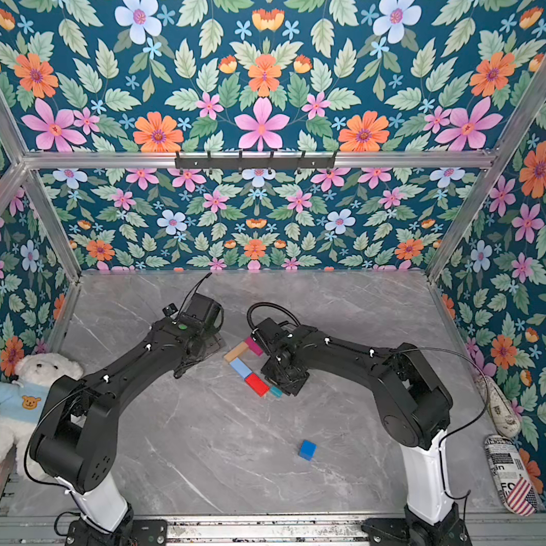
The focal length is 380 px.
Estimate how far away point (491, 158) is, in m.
0.931
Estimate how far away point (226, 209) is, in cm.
109.0
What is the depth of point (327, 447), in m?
0.875
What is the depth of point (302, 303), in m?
1.148
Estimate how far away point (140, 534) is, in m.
0.755
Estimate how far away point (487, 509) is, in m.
0.801
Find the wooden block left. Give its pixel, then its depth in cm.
(229, 358), 101.4 cm
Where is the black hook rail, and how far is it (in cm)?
(241, 163), 93.3 cm
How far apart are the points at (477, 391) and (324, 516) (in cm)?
52.6
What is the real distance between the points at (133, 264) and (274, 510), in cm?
83.9
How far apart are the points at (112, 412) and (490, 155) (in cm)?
104.5
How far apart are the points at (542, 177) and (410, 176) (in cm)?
28.1
